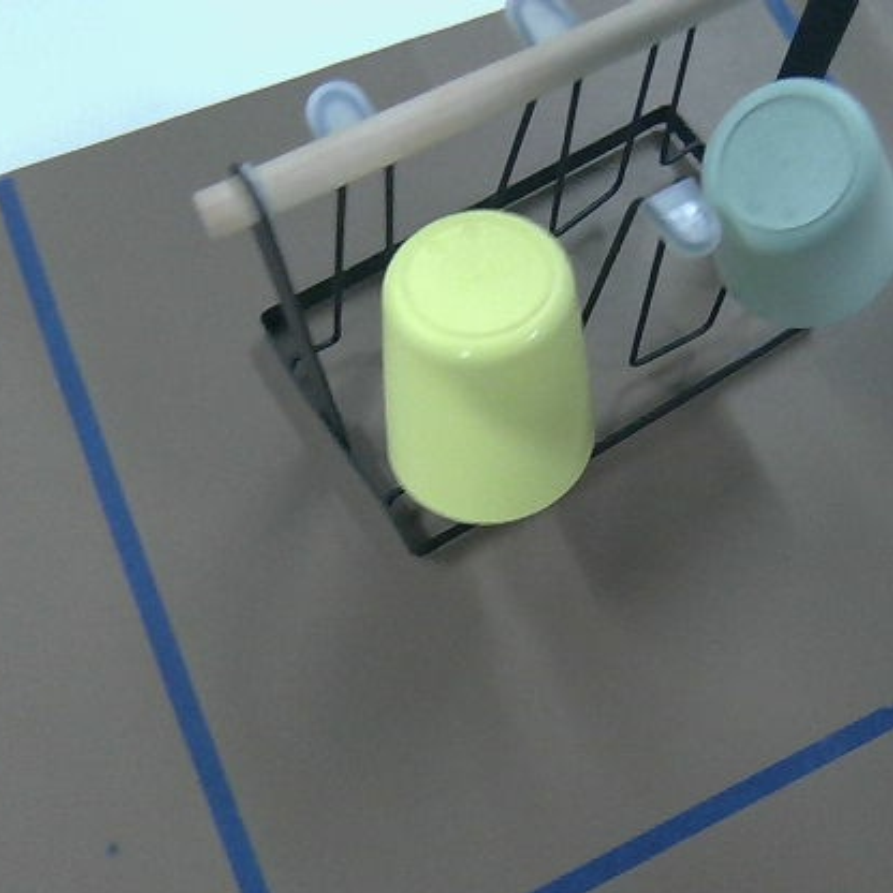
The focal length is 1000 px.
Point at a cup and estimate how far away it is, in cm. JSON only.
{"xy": [488, 370], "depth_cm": 31.0}
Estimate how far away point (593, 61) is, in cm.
31.5
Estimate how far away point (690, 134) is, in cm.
51.2
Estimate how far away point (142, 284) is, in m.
0.46
